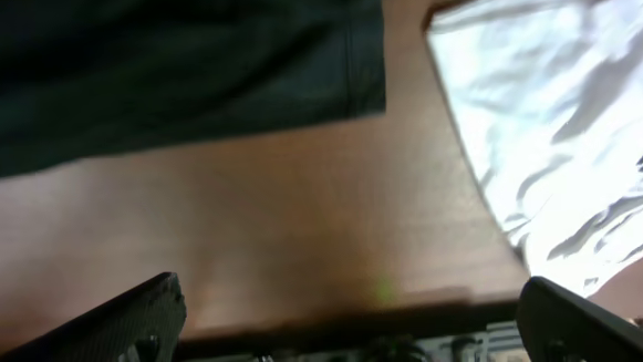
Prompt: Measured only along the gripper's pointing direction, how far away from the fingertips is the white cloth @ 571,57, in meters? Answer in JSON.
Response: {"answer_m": 0.144}

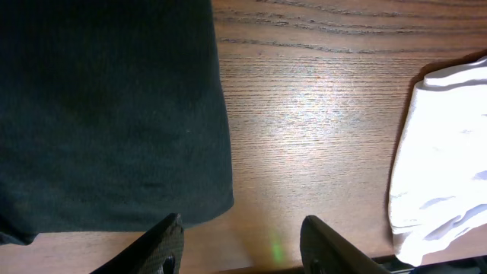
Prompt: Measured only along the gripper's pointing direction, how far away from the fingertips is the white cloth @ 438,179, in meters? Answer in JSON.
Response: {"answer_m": 0.108}

